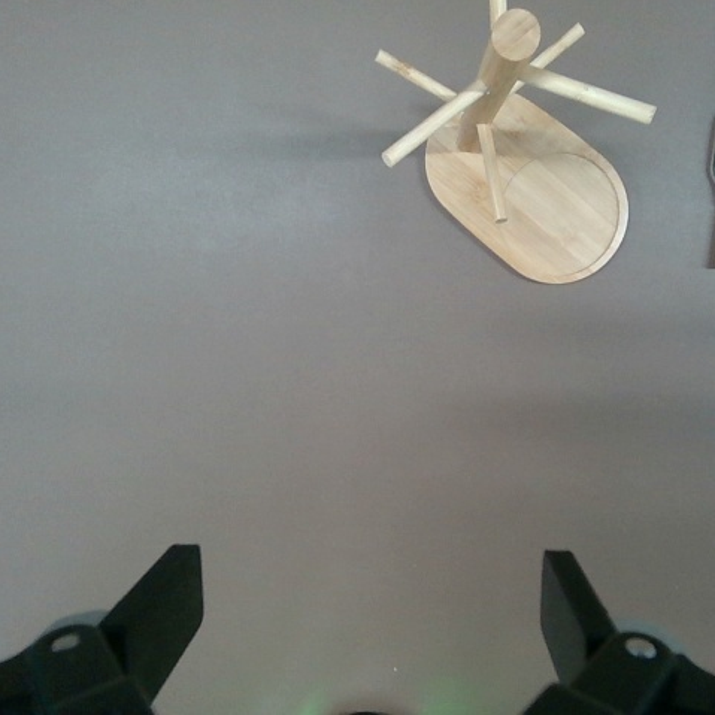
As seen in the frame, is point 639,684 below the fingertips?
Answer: yes
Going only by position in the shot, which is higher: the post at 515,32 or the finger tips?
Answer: the post at 515,32
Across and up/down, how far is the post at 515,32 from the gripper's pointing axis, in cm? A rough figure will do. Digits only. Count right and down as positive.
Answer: (6, -21)
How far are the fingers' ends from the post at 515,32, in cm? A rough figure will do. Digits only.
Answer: 26
